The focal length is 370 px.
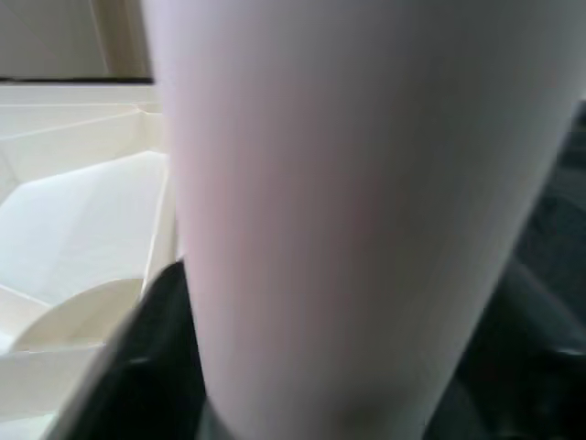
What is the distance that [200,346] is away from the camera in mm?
61

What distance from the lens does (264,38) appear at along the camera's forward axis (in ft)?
0.137

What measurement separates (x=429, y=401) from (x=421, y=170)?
4.0 cm

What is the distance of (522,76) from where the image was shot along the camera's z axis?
0.140 ft

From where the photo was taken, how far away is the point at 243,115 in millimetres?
47

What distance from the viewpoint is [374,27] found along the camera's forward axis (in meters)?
0.039

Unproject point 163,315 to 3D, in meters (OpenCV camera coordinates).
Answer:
(-0.021, 0.016, 0.060)

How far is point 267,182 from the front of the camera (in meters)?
0.049

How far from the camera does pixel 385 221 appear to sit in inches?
1.91

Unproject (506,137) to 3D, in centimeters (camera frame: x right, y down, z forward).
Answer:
(2.6, -1.0, 4.6)

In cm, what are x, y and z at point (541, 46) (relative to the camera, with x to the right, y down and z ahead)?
(2.7, -1.9, 4.1)

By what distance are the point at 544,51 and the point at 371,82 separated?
20 mm

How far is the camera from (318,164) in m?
0.046

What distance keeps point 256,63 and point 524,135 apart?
3.4cm

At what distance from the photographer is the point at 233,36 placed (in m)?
0.043
